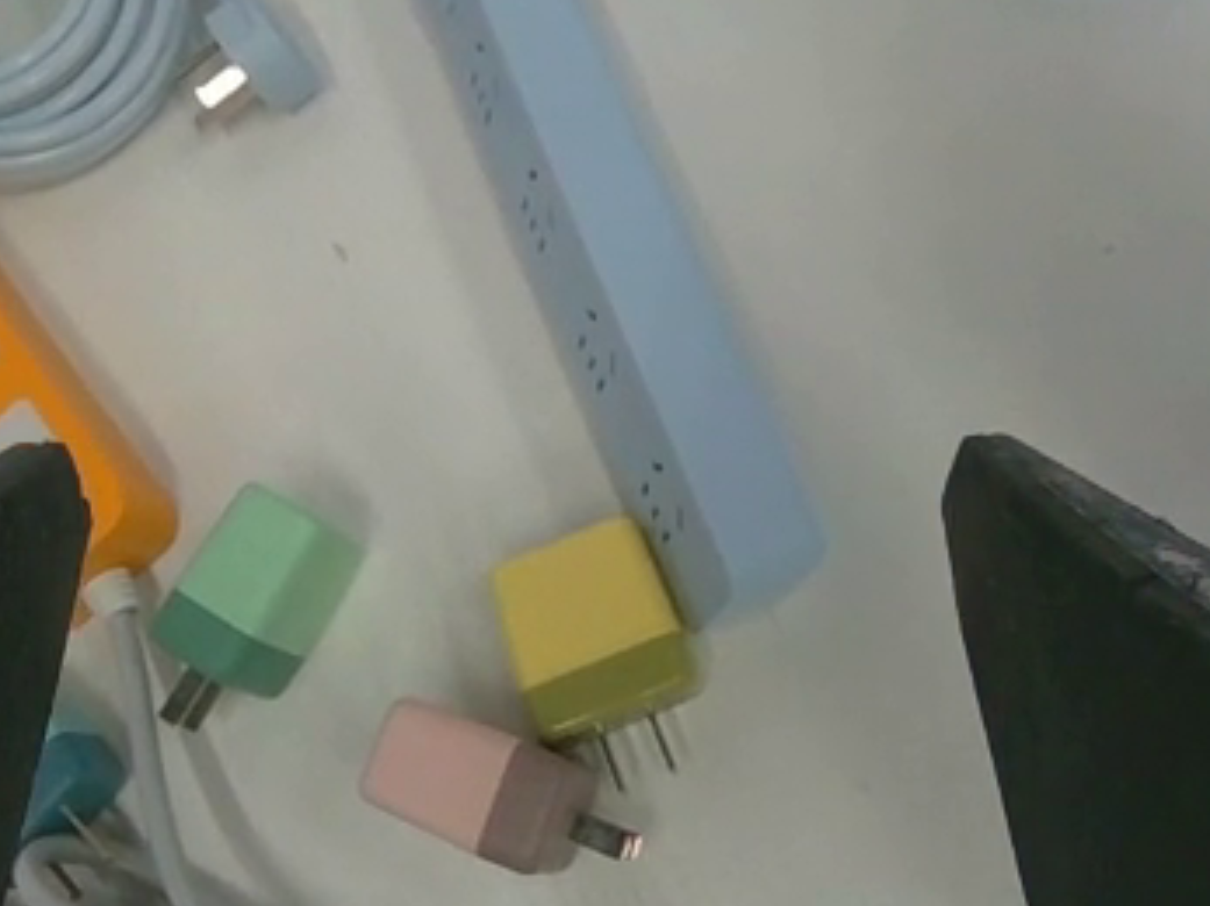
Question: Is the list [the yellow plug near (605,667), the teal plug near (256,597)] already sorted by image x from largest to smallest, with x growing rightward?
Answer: yes

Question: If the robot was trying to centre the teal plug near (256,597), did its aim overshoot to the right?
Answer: yes

